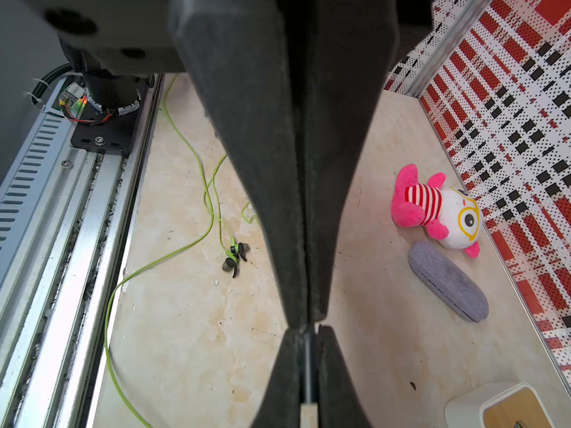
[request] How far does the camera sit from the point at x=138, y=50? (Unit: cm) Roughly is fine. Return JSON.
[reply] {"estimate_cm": 6}
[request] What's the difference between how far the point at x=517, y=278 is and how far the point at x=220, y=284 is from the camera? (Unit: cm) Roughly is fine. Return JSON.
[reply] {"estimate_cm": 19}
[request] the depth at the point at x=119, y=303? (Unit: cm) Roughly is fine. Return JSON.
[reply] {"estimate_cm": 31}
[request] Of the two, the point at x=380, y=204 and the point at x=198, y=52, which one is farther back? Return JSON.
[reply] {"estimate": "point at x=380, y=204"}
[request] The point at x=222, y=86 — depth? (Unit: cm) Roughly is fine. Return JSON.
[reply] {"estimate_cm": 5}
